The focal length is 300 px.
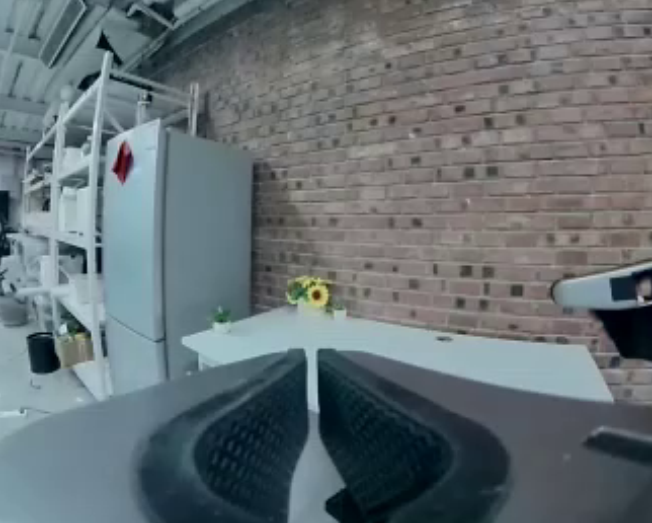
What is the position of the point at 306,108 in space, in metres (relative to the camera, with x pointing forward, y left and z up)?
(1.300, 0.085, 0.711)

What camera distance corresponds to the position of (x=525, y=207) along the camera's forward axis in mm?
931

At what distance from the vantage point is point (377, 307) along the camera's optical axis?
1249 millimetres

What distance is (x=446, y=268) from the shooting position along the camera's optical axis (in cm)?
109.4

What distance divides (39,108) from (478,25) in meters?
5.566

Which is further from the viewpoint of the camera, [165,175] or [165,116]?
[165,116]

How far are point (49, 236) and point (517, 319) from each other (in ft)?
9.500

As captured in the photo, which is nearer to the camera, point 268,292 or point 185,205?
point 185,205

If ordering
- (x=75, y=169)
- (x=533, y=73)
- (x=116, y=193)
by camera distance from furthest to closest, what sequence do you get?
(x=75, y=169) > (x=116, y=193) > (x=533, y=73)

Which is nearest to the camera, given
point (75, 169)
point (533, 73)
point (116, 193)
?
point (533, 73)

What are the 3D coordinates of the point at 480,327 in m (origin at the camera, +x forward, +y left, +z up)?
(1.054, -0.553, -0.248)

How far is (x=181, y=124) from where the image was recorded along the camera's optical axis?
1744 millimetres

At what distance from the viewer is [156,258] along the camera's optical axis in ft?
3.365

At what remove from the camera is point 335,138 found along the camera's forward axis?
1249 mm

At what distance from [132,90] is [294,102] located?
95.5 centimetres

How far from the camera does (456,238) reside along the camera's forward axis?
106.0cm

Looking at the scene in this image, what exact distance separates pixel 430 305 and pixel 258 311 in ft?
2.852

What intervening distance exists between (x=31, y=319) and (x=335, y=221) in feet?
11.243

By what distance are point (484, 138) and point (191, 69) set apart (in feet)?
6.250

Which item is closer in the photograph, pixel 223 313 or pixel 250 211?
pixel 223 313

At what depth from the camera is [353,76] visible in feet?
3.825

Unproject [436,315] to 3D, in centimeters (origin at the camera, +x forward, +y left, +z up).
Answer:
(113.0, -41.1, -20.7)

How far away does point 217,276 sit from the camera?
4.268 feet
